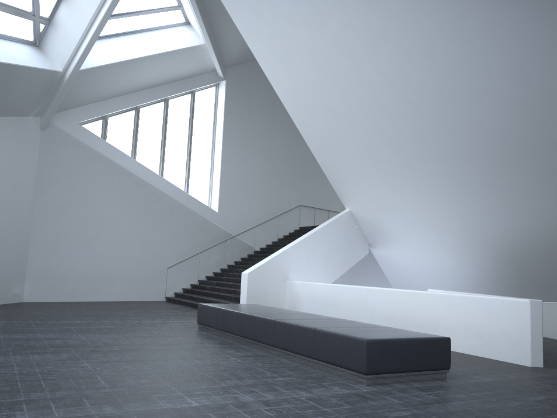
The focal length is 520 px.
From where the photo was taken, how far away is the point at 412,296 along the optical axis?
1104 centimetres

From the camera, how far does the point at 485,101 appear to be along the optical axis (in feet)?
31.3

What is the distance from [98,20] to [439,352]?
1239cm

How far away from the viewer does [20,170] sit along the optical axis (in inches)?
620

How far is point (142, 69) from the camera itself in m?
18.3

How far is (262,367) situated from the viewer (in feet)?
24.0

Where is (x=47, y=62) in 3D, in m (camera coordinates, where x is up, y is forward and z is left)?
(4.26, 14.98, 6.73)

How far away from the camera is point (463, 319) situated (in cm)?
983

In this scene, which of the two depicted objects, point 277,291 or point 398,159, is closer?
point 398,159

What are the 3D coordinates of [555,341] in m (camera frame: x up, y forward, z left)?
(-3.22, 12.70, -6.74)

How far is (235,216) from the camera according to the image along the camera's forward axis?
2273cm

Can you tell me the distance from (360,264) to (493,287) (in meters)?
11.3

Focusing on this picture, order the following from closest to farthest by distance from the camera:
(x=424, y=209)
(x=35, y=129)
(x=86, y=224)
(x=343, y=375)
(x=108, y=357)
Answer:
(x=343, y=375), (x=108, y=357), (x=424, y=209), (x=35, y=129), (x=86, y=224)

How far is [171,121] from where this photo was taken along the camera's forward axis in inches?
839

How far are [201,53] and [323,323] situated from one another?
48.5 feet

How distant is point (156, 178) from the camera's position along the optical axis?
1993cm

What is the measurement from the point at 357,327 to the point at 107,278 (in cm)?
1275

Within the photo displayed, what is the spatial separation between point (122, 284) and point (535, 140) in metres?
14.4

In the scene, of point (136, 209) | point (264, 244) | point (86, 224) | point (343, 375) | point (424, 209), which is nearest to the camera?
point (343, 375)

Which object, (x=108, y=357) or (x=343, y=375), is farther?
(x=108, y=357)

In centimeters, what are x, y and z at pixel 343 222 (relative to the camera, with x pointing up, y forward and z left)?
(-47, 1860, -233)

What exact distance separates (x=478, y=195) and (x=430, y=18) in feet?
15.5
